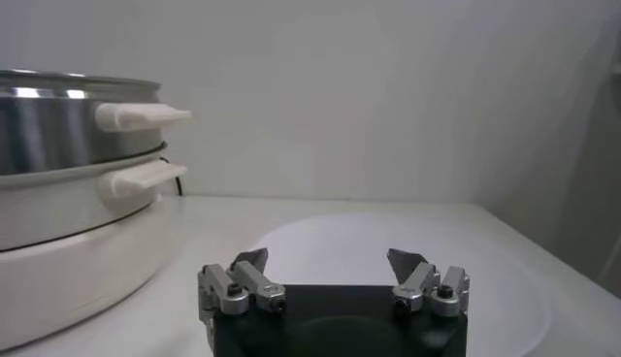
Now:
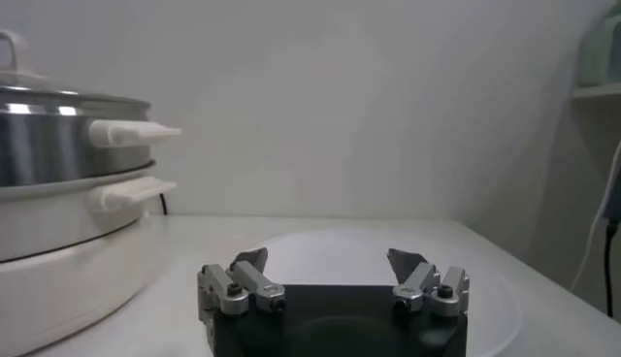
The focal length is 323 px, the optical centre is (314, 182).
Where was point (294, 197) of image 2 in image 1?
[308, 180]
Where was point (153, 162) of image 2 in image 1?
[165, 145]
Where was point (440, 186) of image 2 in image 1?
[459, 170]
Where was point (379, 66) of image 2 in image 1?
[399, 43]
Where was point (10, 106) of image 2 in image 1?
[17, 90]
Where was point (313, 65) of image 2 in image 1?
[330, 42]
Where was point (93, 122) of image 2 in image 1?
[100, 106]
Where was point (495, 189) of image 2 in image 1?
[518, 174]
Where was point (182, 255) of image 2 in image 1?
[196, 238]
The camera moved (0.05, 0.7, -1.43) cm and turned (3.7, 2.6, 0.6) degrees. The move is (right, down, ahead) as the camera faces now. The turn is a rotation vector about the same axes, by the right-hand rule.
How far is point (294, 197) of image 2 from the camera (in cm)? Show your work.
Same point in image 1: (308, 180)
Lens distortion: small
Corrected for the turn = (308, 180) rotated by (-3.7, -2.6, -0.6) degrees = (293, 201)
Shift in y = 201 - 197 = 4 px, too small to triangulate
Depth ≈ 69.8 cm
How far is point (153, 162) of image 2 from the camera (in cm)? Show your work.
Same point in image 1: (165, 145)
Lens distortion: small
Corrected for the turn = (165, 145) rotated by (-3.7, -2.6, -0.6) degrees = (147, 167)
Shift in x = 147 - 153 = -6 px, too small to triangulate
Depth ≈ 38.7 cm
